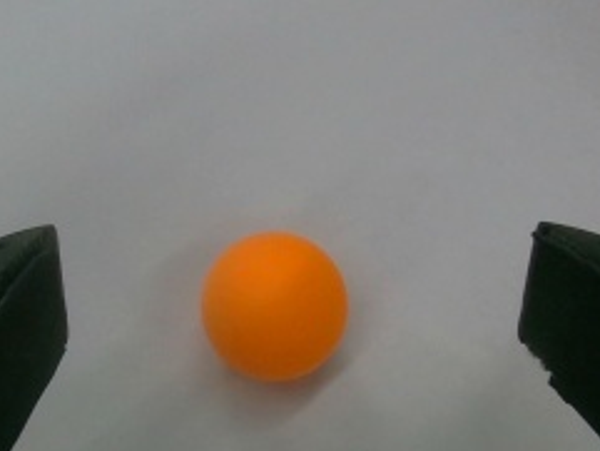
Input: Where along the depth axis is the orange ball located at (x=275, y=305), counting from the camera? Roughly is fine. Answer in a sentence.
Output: In this image, the depth of the orange ball located at (x=275, y=305) is roughly 0.13 m.
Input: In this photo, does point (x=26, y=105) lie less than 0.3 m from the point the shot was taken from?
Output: yes
